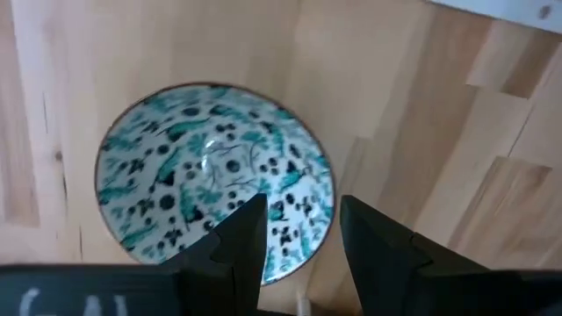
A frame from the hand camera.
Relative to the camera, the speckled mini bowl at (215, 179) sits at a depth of 18.5 cm.
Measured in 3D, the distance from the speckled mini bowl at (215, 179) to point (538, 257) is 26.3 cm.
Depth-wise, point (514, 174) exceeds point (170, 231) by 2.8 cm.
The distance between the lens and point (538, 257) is 22.8 cm.
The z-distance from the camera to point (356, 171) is 19.7 cm.
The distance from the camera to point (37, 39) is 16.2 cm.
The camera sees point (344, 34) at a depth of 16.3 cm.
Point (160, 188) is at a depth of 16.9 cm.
